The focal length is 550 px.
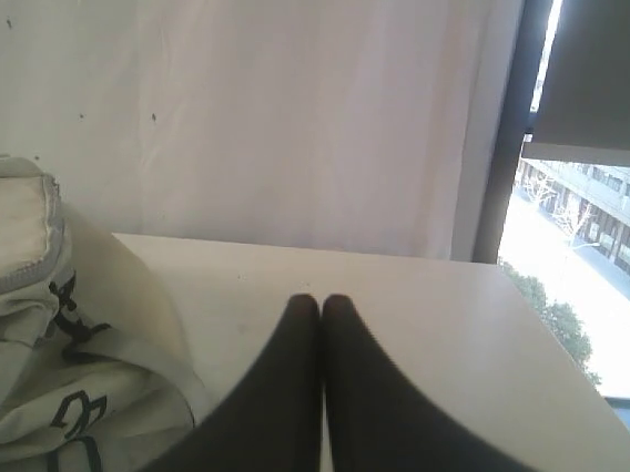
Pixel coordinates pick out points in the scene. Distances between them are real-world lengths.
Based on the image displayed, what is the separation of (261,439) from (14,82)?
31.31 inches

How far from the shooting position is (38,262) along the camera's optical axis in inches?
15.31

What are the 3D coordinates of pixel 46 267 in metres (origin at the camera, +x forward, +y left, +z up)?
(0.391, 0.191, -0.022)

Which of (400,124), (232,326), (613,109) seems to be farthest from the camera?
(613,109)

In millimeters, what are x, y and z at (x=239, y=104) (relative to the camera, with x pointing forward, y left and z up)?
(762, 107, 186)

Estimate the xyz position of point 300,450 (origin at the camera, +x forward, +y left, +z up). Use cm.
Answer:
(6.7, 0.2, -2.6)

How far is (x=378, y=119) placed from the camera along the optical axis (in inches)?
31.33

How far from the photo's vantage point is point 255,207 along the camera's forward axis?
825 millimetres

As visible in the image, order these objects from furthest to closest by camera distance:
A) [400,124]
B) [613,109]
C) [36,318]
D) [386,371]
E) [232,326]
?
1. [613,109]
2. [400,124]
3. [232,326]
4. [36,318]
5. [386,371]

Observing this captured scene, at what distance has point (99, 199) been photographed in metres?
0.794

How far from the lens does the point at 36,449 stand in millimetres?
373

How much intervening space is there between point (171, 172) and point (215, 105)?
118mm

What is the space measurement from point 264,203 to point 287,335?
73.1cm

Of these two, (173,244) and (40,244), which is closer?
(40,244)

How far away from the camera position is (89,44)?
71.2 cm

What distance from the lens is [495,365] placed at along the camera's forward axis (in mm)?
561

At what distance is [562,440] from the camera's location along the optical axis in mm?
465

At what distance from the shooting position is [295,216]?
838 millimetres

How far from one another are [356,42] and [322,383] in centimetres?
71.3

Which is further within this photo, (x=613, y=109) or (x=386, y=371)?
(x=613, y=109)

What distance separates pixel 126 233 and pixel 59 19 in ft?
1.006

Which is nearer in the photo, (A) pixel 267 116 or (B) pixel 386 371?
(B) pixel 386 371
